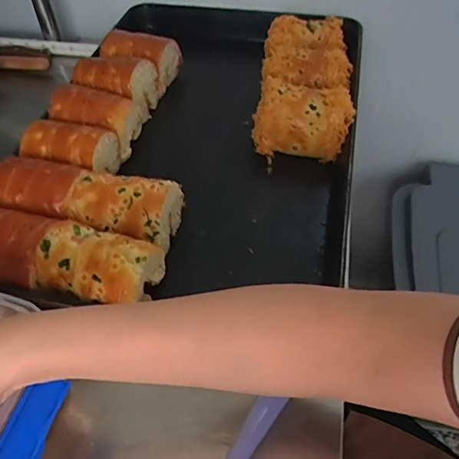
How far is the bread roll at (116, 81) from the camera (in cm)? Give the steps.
Endpoints: (74, 68), (159, 97)
Physical size ≈ 12.8 cm
Size in pixels = √((159 - 74)² + (97 - 68)²) = 90 px
Focal length ≈ 450 px
Depth = focal length · physical size / size in pixels = 450 · 12.8 / 90 = 64.0 cm
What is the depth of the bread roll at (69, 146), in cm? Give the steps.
Endpoints: (22, 134), (120, 154)
Physical size ≈ 12.0 cm
Size in pixels = √((120 - 22)² + (154 - 134)²) = 100 px
Depth = focal length · physical size / size in pixels = 450 · 12.0 / 100 = 54.0 cm
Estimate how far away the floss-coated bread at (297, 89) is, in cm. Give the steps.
Endpoints: (304, 19), (304, 157)
Physical size ≈ 19.5 cm
Size in pixels = 157 - 19 = 138 px
Depth = focal length · physical size / size in pixels = 450 · 19.5 / 138 = 63.6 cm
